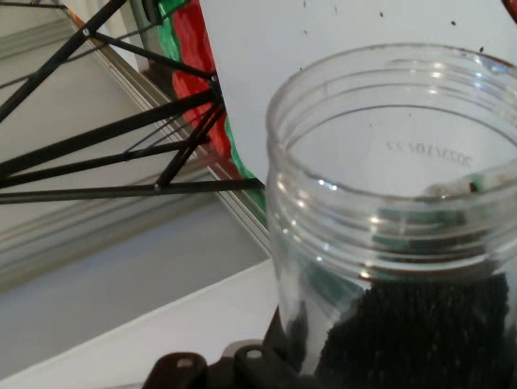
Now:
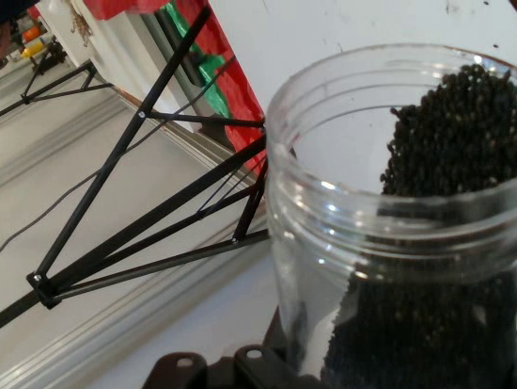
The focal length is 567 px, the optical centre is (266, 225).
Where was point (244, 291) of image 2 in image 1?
[155, 244]
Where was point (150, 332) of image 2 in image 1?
[46, 264]
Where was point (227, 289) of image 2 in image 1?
[137, 238]
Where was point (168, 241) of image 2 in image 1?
[87, 177]
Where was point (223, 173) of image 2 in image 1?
[156, 118]
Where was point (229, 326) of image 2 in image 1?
[131, 275]
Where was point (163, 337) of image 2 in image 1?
[58, 273]
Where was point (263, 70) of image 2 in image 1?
[222, 15]
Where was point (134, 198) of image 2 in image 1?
[62, 127]
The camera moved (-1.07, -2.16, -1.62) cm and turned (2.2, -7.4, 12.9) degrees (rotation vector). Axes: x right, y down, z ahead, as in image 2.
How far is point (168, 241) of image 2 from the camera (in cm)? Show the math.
Match in image 1: (87, 177)
Lens distortion: small
Corrected for the turn = (87, 177) rotated by (-2.2, 7.4, -12.9) degrees = (161, 232)
Shift in y = 232 - 241 = -9 px, too small to triangulate
Depth by eye ≈ 125.6 cm
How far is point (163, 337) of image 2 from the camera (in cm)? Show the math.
Match in image 1: (58, 273)
Lens distortion: small
Corrected for the turn = (58, 273) rotated by (-2.2, 7.4, -12.9) degrees = (154, 329)
Shift in x = 154 - 163 = -9 px, too small to triangulate
Depth by eye ≈ 107.1 cm
